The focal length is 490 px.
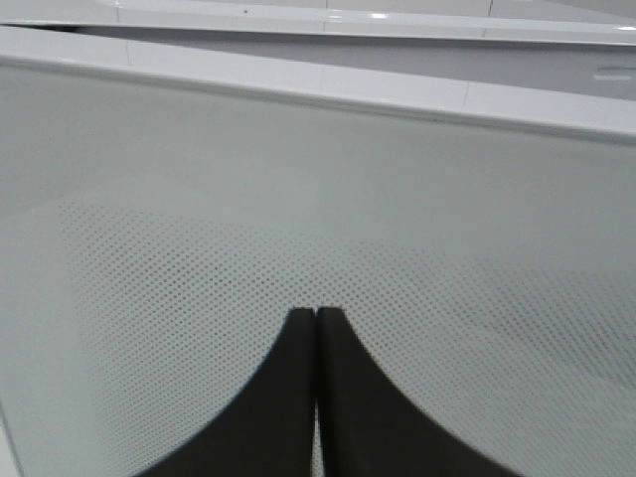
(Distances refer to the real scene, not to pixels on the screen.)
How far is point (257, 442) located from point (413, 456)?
2.0 cm

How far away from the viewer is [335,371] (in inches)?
3.44

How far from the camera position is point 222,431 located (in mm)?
69

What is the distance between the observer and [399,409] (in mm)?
75

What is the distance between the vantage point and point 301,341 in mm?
98

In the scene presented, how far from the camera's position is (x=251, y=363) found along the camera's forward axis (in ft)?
0.576

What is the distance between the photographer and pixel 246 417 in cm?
7.3

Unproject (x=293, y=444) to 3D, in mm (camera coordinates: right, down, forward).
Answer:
(-3, 30, 65)

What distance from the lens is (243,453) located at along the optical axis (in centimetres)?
6.3

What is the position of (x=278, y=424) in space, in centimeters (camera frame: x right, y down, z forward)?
(-0.5, 3.0, 7.0)

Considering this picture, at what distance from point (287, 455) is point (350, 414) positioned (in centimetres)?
1.4

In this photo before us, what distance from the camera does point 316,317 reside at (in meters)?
0.111

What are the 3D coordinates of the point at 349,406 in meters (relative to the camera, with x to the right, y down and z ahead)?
(0.005, 0.029, 0.076)

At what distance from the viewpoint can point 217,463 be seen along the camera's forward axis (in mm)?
60
